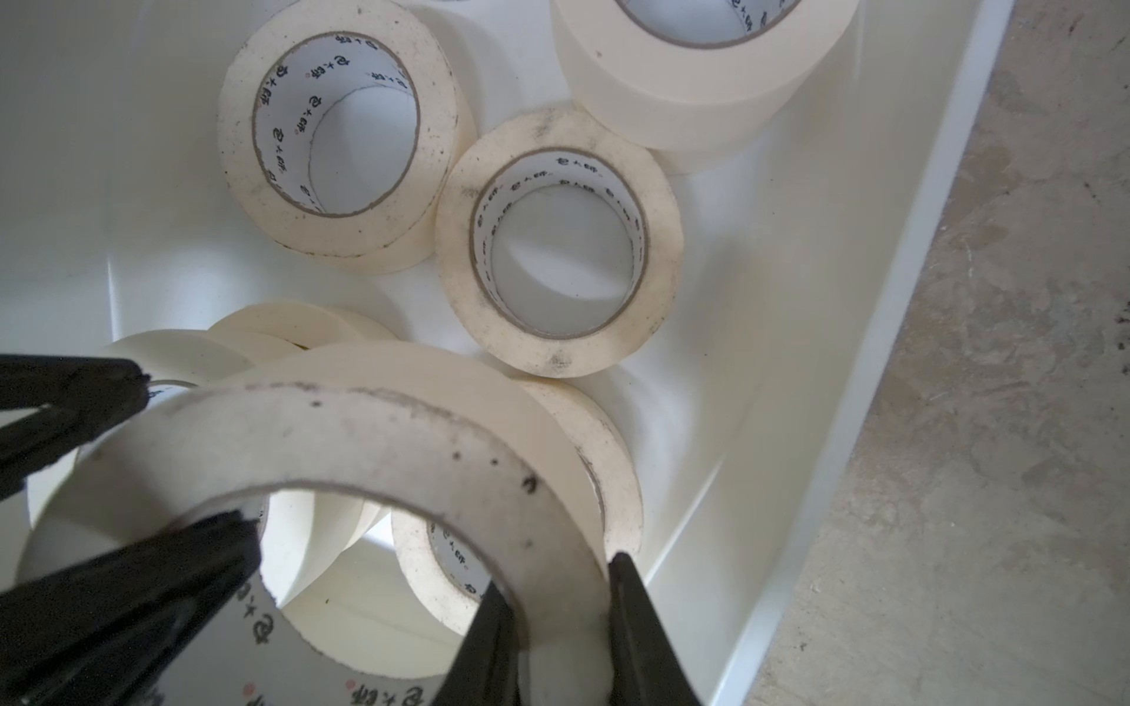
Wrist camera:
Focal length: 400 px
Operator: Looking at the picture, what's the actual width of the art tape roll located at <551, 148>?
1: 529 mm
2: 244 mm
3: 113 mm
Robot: 3
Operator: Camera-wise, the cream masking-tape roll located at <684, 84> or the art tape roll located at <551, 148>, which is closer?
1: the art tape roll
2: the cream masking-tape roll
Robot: 2
